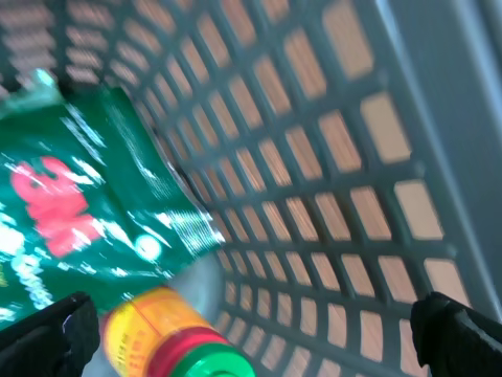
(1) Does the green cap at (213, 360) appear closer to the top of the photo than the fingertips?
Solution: no
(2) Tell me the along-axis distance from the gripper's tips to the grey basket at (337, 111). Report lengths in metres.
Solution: about 0.065 m
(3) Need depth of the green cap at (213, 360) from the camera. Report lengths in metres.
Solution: about 0.145 m
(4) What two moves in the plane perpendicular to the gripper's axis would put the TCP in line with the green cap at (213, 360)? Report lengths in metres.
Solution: left by 0.019 m; down by 0.057 m
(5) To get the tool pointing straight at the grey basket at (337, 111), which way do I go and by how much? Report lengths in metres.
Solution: right by 0.032 m; up by 0.040 m
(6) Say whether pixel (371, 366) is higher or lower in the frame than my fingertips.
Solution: lower
